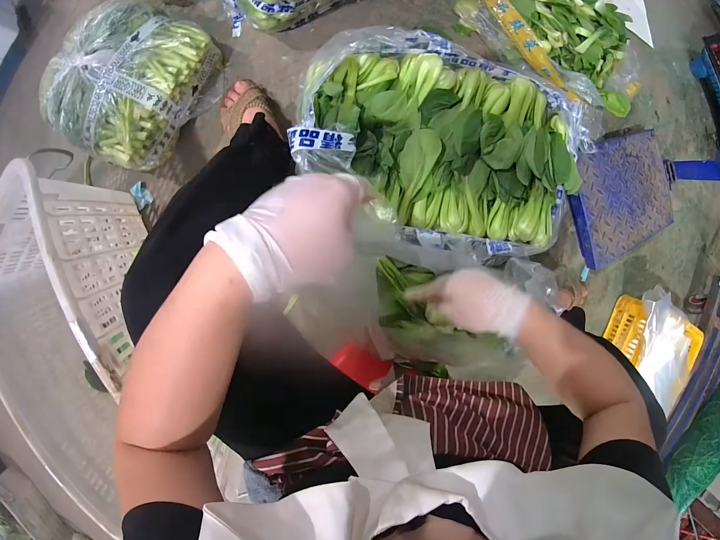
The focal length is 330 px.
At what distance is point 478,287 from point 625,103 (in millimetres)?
617

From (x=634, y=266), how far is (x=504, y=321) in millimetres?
775

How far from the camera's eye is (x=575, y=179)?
1.640ft

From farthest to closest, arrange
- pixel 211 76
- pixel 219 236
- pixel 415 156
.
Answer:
pixel 211 76
pixel 415 156
pixel 219 236

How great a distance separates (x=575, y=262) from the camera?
0.713m

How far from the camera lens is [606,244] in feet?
2.067

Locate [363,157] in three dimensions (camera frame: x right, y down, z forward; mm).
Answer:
(3, -187, 519)

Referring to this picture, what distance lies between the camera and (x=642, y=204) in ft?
1.996

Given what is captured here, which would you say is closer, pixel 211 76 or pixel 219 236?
pixel 219 236

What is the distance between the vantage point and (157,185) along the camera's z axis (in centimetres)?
62.1

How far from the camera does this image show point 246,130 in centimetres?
49.6

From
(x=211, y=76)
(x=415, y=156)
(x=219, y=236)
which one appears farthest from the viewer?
(x=211, y=76)

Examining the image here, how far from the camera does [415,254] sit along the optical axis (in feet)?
1.321

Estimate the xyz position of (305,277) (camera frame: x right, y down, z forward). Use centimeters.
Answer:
(-3.6, 0.5, 21.6)

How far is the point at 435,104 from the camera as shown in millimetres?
481

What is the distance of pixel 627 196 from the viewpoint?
0.604 metres

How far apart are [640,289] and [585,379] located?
80.4 centimetres

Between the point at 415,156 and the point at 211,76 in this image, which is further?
the point at 211,76

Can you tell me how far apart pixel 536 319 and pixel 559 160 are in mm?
349

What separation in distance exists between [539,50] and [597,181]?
1.108ft

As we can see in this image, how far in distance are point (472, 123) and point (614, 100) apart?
41.2 centimetres

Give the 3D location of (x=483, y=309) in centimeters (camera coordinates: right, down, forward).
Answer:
(14.2, 4.5, 35.2)
